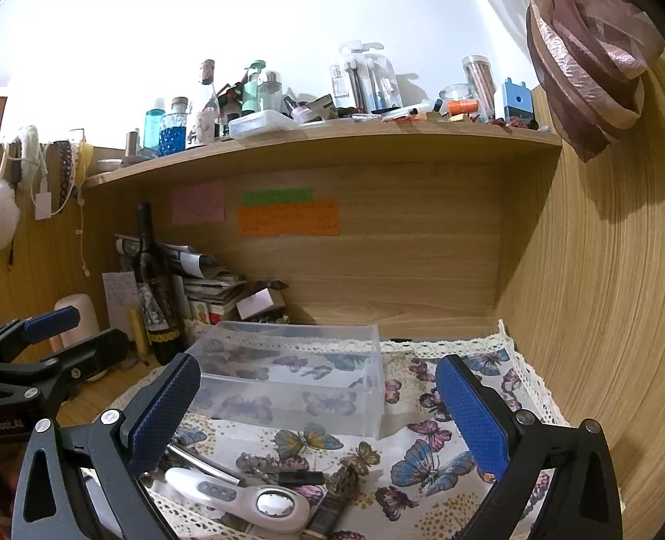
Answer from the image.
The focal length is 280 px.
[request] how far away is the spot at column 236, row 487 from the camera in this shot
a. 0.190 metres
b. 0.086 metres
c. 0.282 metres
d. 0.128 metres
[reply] a
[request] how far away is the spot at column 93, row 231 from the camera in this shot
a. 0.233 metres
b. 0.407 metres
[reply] b
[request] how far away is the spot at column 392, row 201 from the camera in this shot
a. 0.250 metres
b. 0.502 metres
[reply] b
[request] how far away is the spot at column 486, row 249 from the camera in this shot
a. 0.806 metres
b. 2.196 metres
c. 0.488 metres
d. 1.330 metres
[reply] c
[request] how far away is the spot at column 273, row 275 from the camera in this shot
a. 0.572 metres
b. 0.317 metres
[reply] a
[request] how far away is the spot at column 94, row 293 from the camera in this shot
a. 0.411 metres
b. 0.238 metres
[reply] a
